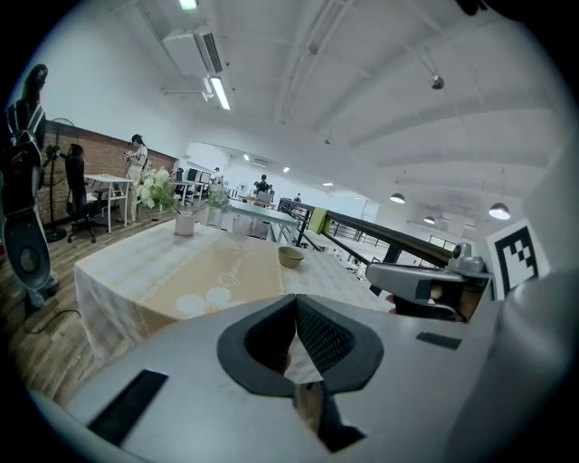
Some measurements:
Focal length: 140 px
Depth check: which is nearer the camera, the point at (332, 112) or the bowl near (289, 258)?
bowl near (289, 258)
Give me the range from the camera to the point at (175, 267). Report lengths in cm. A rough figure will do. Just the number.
31
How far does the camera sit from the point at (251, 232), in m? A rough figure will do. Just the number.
3.17
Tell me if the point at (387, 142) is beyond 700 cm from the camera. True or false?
false
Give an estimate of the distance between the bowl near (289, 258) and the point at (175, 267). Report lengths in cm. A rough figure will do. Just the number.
38
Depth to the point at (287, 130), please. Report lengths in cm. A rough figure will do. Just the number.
363
